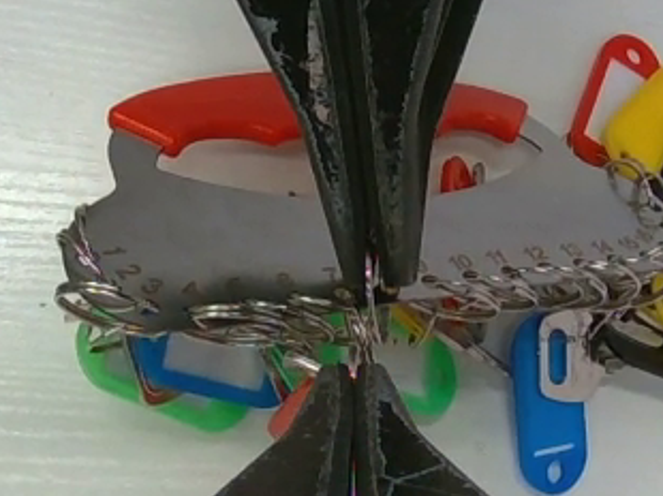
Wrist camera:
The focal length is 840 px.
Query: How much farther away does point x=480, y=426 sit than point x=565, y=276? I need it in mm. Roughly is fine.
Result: 36
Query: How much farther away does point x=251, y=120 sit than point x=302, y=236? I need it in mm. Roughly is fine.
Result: 46
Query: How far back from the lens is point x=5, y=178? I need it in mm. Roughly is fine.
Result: 215
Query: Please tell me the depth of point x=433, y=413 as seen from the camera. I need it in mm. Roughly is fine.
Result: 218
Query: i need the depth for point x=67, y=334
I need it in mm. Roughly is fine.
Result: 208
